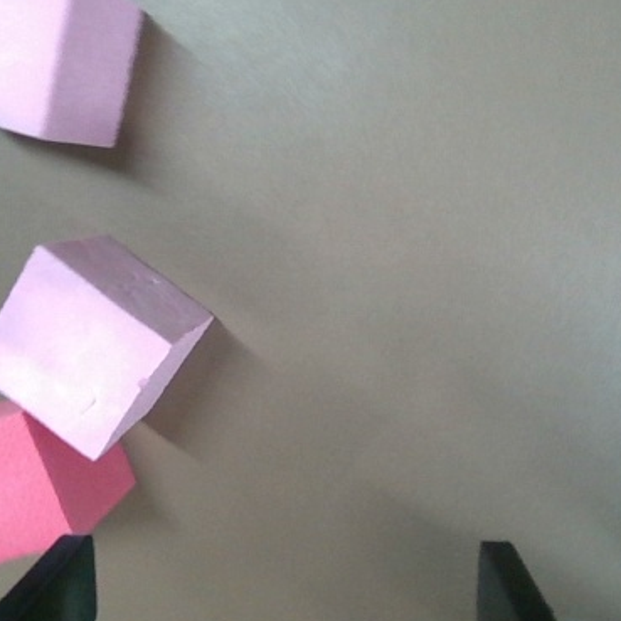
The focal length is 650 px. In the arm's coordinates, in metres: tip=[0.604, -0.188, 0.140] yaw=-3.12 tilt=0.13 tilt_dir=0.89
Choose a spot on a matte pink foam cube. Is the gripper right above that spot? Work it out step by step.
Matte pink foam cube: pixel (7, 36)
Where the gripper would land: (332, 404)
Offset right in the picture ≈ -0.105 m
Offset up in the picture ≈ 0.152 m
Picture right, in the arm's axes = (cos(yaw), sin(yaw)) = (cos(-3.12), sin(-3.12)) = (-1.000, -0.022)
Picture up, in the arm's axes = (-sin(yaw), cos(yaw)) = (0.022, -1.000)
Move = offset right × picture right + offset up × picture up = -0.105 × (-1.000, -0.022) + 0.152 × (0.022, -1.000) = (0.108, -0.150) m
New position = tip + move = (0.604, -0.188) + (0.108, -0.150) = (0.712, -0.338) m
Distance to move = √(0.108² + (-0.150)²) = 0.185 m
Lined up (within 0.02 m)? 0.185 ≥ 0.02, so no
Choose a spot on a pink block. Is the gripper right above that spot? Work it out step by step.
Pink block: pixel (93, 330)
Where the gripper would land: (332, 404)
Offset right in the picture ≈ -0.084 m
Offset up in the picture ≈ 0.047 m
Picture right, in the arm's axes = (cos(yaw), sin(yaw)) = (cos(-3.12), sin(-3.12)) = (-1.000, -0.022)
Picture up, in the arm's axes = (-sin(yaw), cos(yaw)) = (0.022, -1.000)
Move = offset right × picture right + offset up × picture up = -0.084 × (-1.000, -0.022) + 0.047 × (0.022, -1.000) = (0.085, -0.045) m
New position = tip + move = (0.604, -0.188) + (0.085, -0.045) = (0.689, -0.233) m
Distance to move = √(0.085² + (-0.045)²) = 0.096 m
Lined up (within 0.02 m)? 0.096 ≥ 0.02, so no
